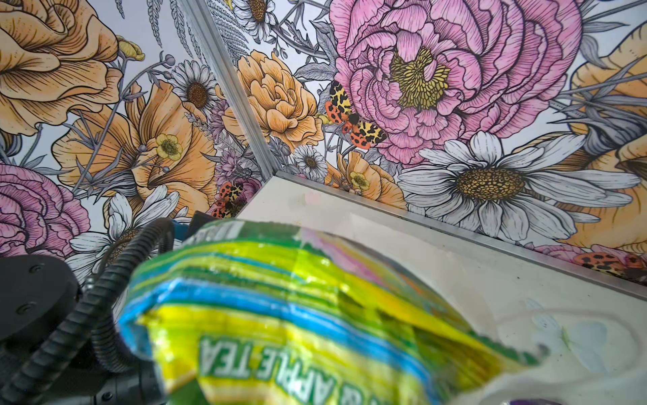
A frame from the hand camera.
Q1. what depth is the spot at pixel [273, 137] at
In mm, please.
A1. 720

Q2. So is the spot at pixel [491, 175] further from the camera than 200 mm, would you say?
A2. yes

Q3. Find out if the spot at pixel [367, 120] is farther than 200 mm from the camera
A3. yes

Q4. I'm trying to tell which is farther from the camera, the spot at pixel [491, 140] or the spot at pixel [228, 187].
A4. spot at pixel [228, 187]

